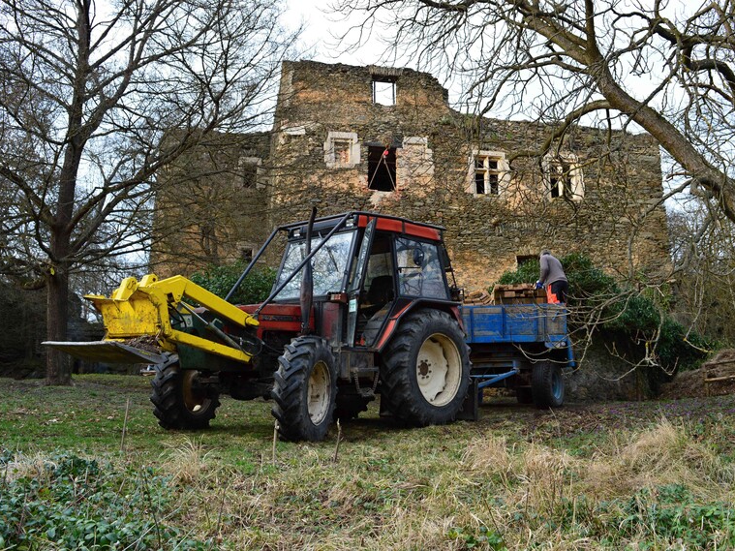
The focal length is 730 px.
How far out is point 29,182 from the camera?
11.6 m

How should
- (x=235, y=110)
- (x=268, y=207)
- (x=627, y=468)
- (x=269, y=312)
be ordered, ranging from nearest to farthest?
(x=627, y=468), (x=269, y=312), (x=235, y=110), (x=268, y=207)

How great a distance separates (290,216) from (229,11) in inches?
179

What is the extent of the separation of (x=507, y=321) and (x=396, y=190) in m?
8.89

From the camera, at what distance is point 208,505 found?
11.5ft

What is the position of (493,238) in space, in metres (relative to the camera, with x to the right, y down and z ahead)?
(3.24, -0.95, 18.63)

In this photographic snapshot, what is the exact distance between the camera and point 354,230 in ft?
24.1

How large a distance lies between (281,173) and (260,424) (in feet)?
21.6

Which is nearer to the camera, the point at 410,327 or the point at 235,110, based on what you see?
the point at 410,327

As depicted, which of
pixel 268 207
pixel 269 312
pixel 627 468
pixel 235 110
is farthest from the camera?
pixel 268 207

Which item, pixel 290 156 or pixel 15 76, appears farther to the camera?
pixel 290 156

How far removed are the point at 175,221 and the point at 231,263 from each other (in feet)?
8.55

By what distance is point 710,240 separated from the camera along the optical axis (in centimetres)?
626

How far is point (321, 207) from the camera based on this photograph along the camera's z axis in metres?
17.6

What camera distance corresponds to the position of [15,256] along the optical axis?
12625 mm

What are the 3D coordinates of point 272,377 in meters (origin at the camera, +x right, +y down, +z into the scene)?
(-0.91, 0.97, 6.94)

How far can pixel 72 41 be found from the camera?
11.5m

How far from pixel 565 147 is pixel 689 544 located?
397 inches

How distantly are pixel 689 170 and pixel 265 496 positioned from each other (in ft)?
19.8

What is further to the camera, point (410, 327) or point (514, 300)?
point (514, 300)

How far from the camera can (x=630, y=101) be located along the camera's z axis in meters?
8.56

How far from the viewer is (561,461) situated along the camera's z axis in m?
4.19

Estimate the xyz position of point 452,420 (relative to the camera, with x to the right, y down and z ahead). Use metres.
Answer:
(0.93, 1.58, 7.87)
